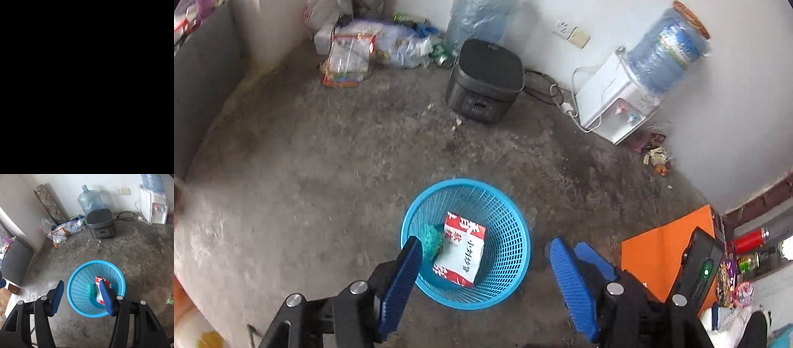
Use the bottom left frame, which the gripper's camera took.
The basket near (80, 270) sits 16.5 inches from the camera.
The wad near (90, 289) sits 17.9 inches from the camera.
The spot at (102, 239) sits 30.6 inches from the camera.
The spot at (97, 224) sits 24.7 inches from the camera.
The floor near (140, 254) sits 22.4 inches from the camera.
The spot at (39, 271) sits 34.2 inches from the camera.
For the spot at (127, 289) versus the spot at (128, 250), the deeper object is the spot at (128, 250).
Looking through the camera, the spot at (108, 293) is about 3.6 inches away.
